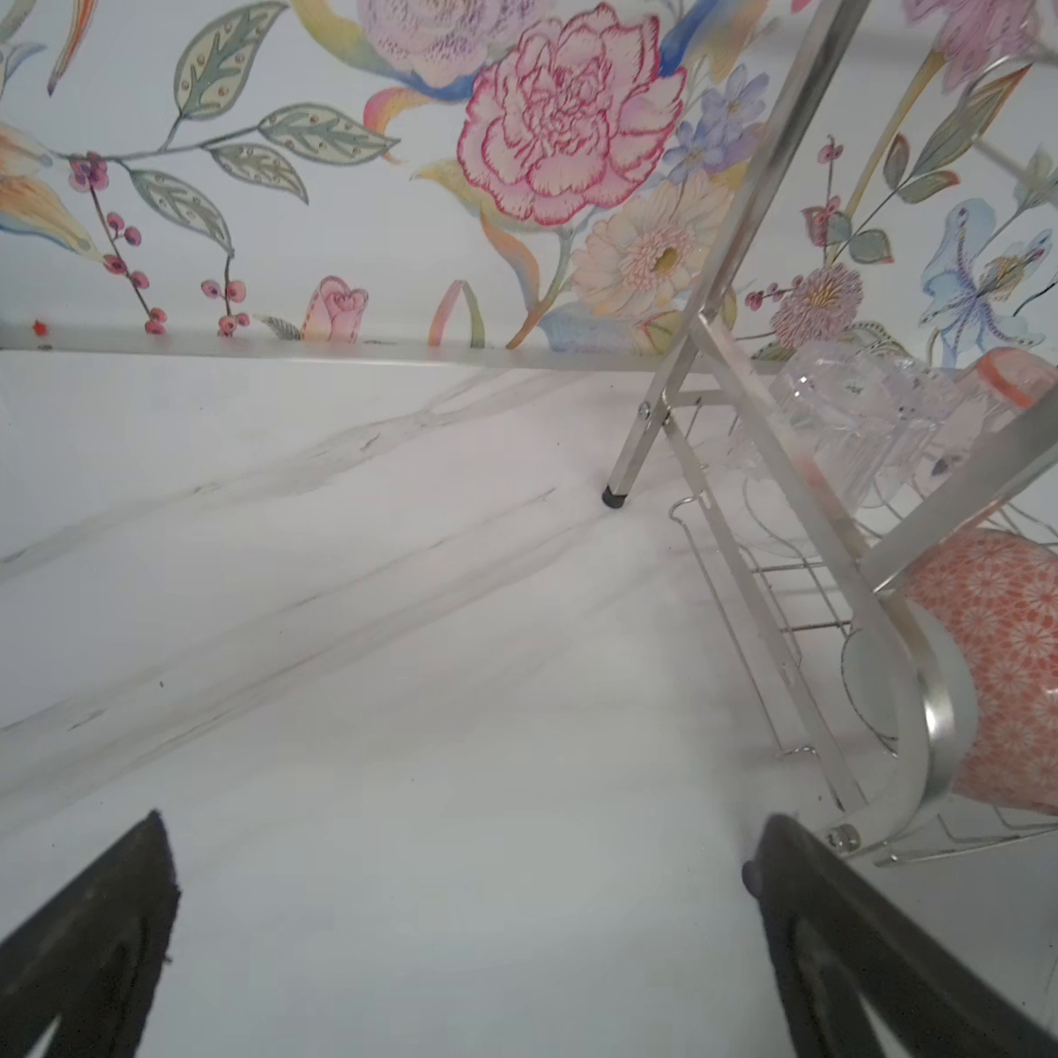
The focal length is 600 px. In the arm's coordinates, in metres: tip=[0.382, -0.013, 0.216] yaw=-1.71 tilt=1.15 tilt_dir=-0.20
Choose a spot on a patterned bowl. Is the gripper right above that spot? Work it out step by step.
Patterned bowl: pixel (1040, 677)
Going straight down, the gripper lands at: (393, 970)
Error right in the image: about 0.228 m
Error up in the image: about 0.074 m
Image right, in the arm's axes = (cos(yaw), sin(yaw)) = (cos(-1.71), sin(-1.71)) = (-0.139, -0.990)
Image up, in the arm's axes = (-sin(yaw), cos(yaw)) = (0.990, -0.139)
Move = error right * image right + error up * image up = 0.228 * (-0.139, -0.990) + 0.074 * (0.990, -0.139) = (0.042, -0.236) m
Goal = tip + move = (0.382, -0.013) + (0.042, -0.236) = (0.424, -0.249) m
Distance to move = sqrt(0.042^2 + (-0.236)^2) = 0.240 m
Lined up (within 0.02 m)? 0.240 >= 0.02, so no
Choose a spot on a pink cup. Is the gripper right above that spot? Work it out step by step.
Pink cup: pixel (1011, 376)
Going straight down, the gripper lands at: (393, 970)
Error right in the image: about 0.344 m
Error up in the image: about 0.263 m
Image right, in the arm's axes = (cos(yaw), sin(yaw)) = (cos(-1.71), sin(-1.71)) = (-0.139, -0.990)
Image up, in the arm's axes = (-sin(yaw), cos(yaw)) = (0.990, -0.139)
Move = error right * image right + error up * image up = 0.344 * (-0.139, -0.990) + 0.263 * (0.990, -0.139) = (0.213, -0.377) m
Goal = tip + move = (0.382, -0.013) + (0.213, -0.377) = (0.595, -0.390) m
Distance to move = sqrt(0.213^2 + (-0.377)^2) = 0.433 m
Lined up (within 0.02 m)? 0.433 >= 0.02, so no
